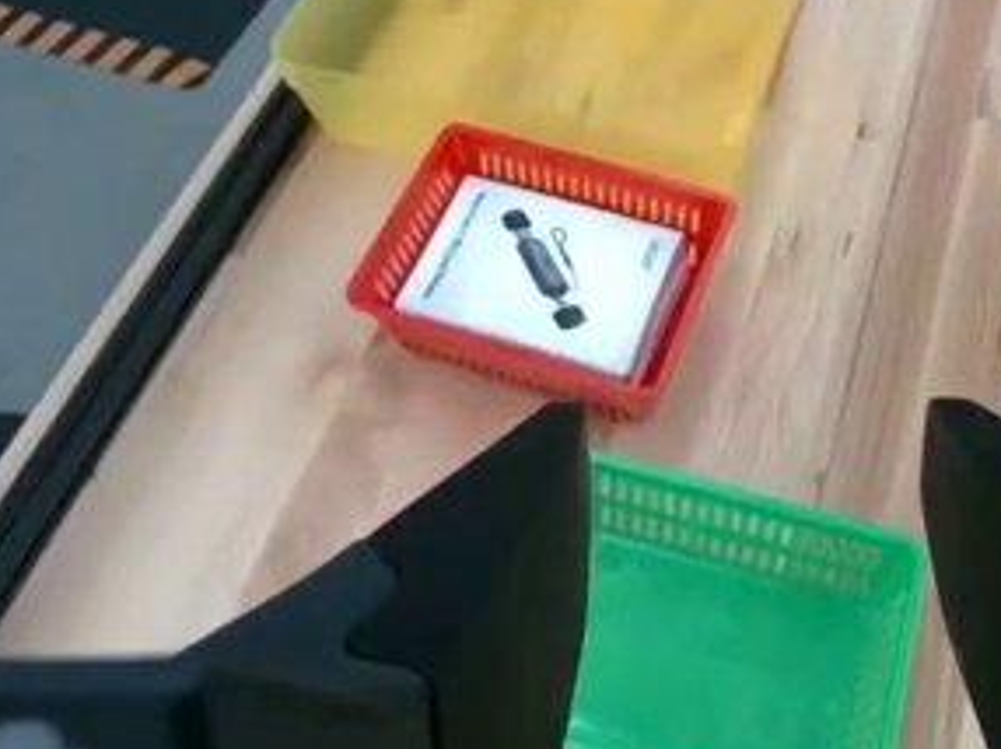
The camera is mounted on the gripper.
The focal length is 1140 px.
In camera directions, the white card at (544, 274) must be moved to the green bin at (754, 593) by 10 cm to the right, 14 cm down and 5 cm back.
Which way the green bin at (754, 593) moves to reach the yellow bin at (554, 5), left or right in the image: left.
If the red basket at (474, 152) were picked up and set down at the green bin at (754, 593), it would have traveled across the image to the right.
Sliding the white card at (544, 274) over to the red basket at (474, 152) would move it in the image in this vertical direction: up.
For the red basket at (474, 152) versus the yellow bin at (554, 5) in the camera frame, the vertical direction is down.
